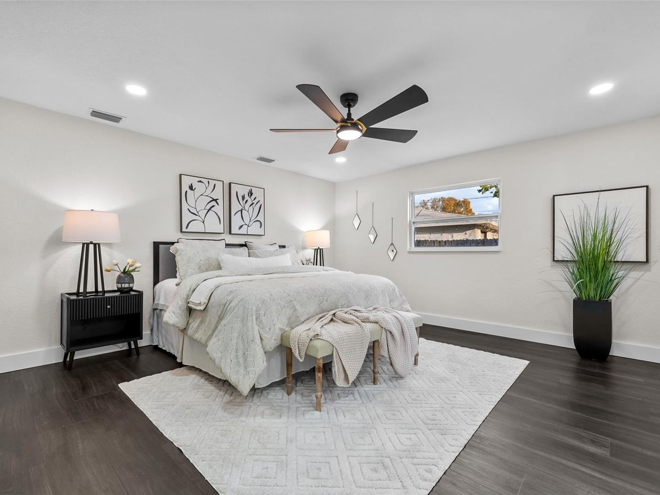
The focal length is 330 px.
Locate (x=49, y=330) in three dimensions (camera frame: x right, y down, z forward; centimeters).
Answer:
(-271, 80, 322)

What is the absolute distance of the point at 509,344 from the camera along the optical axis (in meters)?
3.92

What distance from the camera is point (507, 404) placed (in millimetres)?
2380

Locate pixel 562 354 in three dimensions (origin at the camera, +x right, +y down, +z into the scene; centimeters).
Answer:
(245, 113, 354)

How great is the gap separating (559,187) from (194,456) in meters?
4.41

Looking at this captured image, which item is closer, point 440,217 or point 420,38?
point 420,38

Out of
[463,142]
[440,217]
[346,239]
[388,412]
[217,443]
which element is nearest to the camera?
[217,443]

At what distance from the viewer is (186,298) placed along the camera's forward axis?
2947 millimetres

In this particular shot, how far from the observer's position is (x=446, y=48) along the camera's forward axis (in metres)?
2.26

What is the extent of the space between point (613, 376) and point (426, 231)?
2.85 meters

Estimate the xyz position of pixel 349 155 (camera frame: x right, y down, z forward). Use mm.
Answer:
(278, -1290, 4701)

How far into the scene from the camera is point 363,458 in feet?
5.74

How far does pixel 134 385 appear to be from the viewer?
105 inches

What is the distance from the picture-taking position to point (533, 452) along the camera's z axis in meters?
1.82

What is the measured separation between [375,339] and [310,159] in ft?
10.1

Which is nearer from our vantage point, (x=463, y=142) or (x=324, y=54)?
(x=324, y=54)

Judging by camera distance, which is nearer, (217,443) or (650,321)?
(217,443)

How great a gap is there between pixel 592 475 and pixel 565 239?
2882mm

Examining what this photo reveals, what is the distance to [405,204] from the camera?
17.7 ft

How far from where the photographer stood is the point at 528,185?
4.16 meters

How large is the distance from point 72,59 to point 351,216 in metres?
4.46

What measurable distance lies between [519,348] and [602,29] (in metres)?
3.03

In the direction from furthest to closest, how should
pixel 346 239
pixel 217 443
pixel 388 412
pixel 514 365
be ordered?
pixel 346 239 → pixel 514 365 → pixel 388 412 → pixel 217 443
